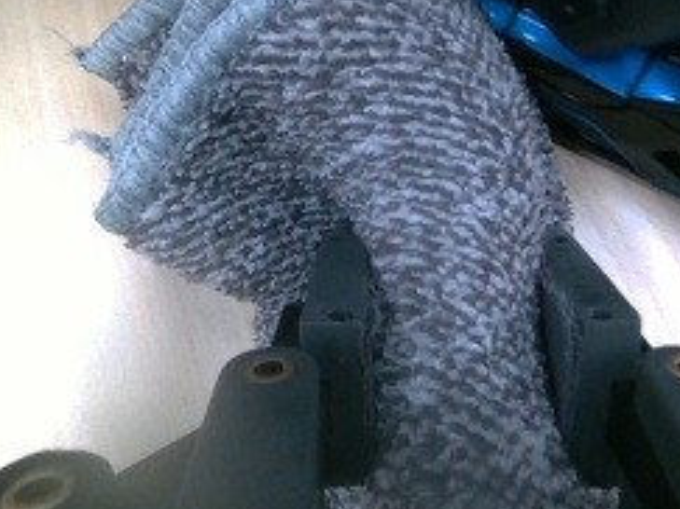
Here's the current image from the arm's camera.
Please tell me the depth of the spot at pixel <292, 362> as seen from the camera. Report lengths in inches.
It's 2.7 in away.

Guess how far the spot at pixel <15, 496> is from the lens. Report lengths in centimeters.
Depth: 5.7 cm.

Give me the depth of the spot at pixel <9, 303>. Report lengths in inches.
I'd say 5.2 in.

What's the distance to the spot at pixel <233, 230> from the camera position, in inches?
About 3.2 in from the camera.

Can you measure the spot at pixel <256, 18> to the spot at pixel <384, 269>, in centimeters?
The distance is about 3.2 cm.

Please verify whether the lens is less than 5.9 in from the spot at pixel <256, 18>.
Yes.

